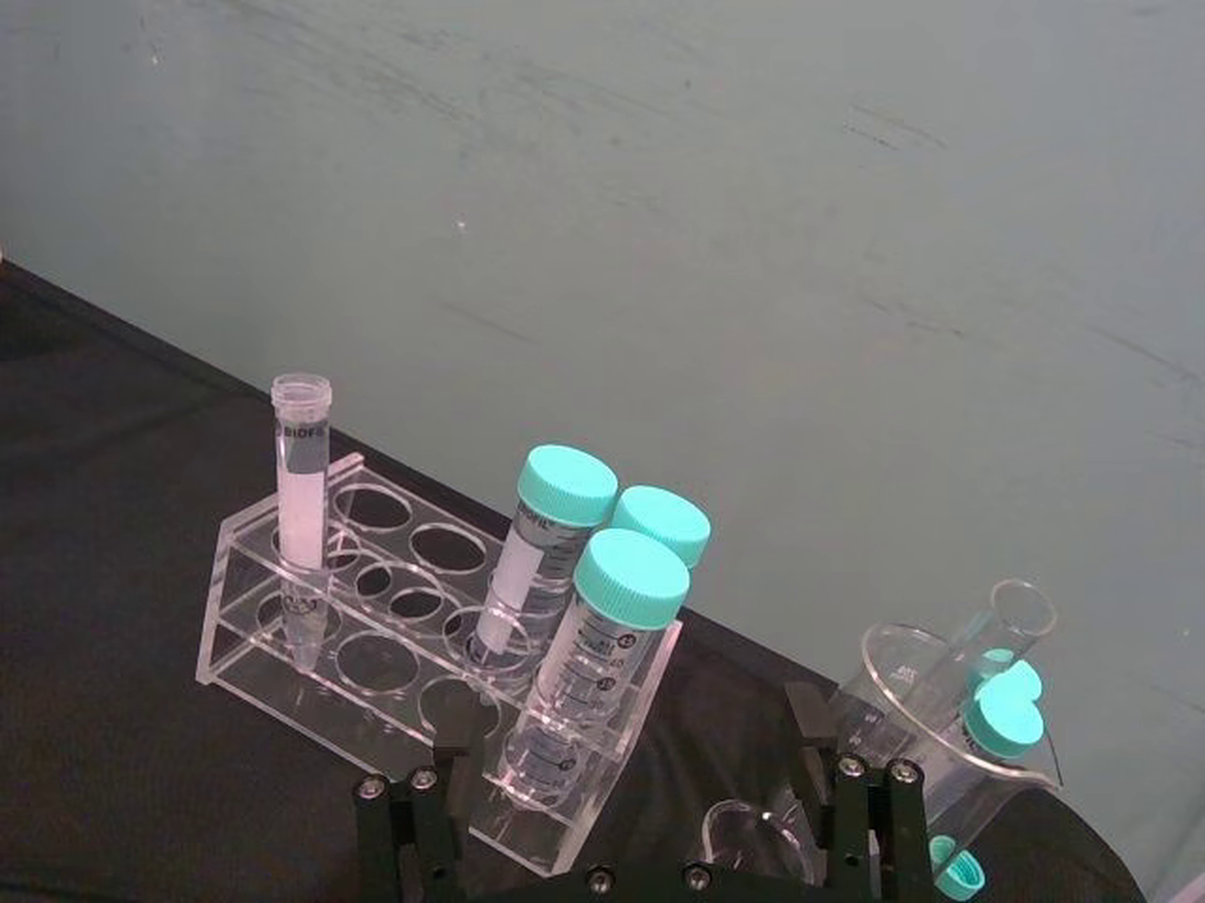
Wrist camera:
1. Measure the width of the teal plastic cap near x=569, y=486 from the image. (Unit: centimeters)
3.3
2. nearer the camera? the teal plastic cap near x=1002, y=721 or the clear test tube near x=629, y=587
clear test tube
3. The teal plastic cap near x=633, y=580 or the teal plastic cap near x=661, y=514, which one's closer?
teal plastic cap near x=633, y=580
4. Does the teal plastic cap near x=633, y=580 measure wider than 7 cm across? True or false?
False
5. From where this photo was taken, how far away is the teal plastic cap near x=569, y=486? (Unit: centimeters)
24.9
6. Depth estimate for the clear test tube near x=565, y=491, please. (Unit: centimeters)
24.6
